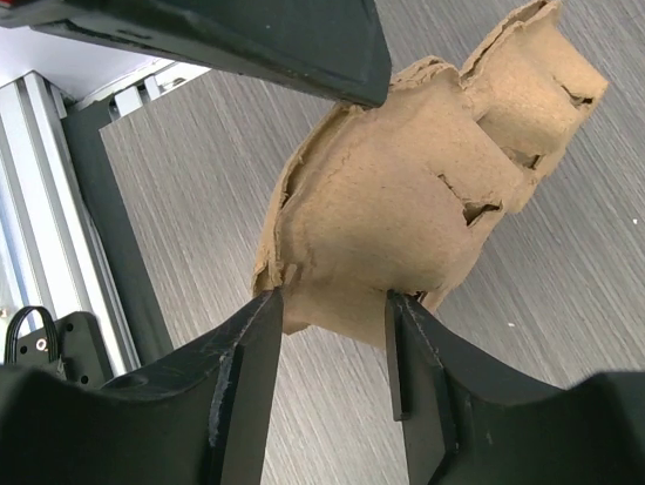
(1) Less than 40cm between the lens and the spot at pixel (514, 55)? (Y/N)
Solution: Y.
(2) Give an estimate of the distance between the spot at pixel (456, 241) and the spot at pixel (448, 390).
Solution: 6.4cm.
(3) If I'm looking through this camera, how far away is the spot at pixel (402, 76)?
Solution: 14.1cm.
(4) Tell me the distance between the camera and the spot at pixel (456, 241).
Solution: 13.2cm.
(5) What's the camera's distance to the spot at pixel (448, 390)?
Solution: 7.6cm.
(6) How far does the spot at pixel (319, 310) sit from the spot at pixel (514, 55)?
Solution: 13.6cm.
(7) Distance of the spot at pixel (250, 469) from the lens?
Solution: 10.7cm.
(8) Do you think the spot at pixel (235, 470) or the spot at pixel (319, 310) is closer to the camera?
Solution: The spot at pixel (235, 470).
